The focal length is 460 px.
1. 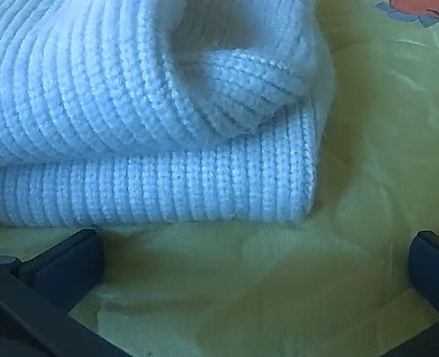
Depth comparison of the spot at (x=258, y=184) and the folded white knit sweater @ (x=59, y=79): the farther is the spot at (x=258, y=184).
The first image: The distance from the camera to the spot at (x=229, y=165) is 132mm.
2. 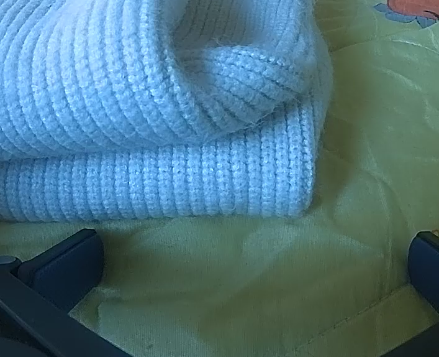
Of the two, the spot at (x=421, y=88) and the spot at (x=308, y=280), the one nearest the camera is the spot at (x=308, y=280).
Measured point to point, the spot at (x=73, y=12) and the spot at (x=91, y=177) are 50mm apart.
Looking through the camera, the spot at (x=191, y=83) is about 118mm away.
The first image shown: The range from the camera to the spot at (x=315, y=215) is 152mm.
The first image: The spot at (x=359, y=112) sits 192mm from the camera.
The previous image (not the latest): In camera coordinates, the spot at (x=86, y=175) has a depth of 135mm.
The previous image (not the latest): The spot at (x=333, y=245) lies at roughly 143mm from the camera.
